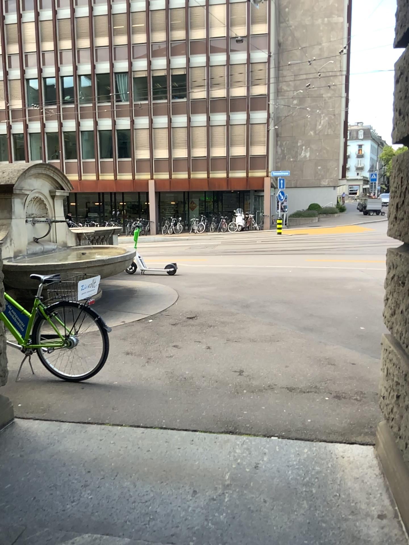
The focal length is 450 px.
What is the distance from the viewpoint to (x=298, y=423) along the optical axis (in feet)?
10.0

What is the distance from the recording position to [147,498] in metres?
2.27

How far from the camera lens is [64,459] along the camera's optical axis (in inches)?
104

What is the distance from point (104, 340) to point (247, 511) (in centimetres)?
214

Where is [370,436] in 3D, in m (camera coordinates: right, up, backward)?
(1.06, -1.08, -2.87)

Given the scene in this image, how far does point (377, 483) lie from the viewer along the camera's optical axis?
2.38 meters

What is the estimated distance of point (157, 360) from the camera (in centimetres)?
436

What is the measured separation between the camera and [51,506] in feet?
7.23

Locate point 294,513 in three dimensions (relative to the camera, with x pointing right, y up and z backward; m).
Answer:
(0.43, -1.17, -2.14)

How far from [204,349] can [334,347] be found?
1337 mm

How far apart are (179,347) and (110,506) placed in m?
2.57

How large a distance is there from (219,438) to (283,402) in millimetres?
711

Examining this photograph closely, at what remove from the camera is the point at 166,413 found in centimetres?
324

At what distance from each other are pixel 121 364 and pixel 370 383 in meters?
2.21

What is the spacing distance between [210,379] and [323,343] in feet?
5.08

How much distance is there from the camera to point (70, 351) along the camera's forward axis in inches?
179

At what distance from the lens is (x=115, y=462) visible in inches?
103

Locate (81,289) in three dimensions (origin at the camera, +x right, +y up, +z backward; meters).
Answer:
(-1.01, -0.19, -3.72)
